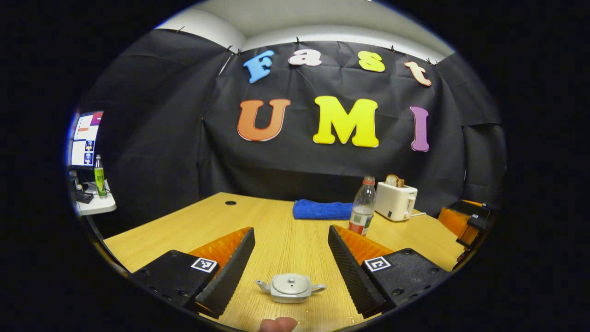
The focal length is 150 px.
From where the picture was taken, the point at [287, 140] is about 729 mm away.
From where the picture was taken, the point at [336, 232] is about 130 mm away.
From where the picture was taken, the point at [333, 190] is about 694 mm away.
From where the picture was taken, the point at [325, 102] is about 686 mm away.
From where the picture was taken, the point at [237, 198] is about 681 mm away.
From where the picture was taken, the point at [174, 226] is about 306 mm away.
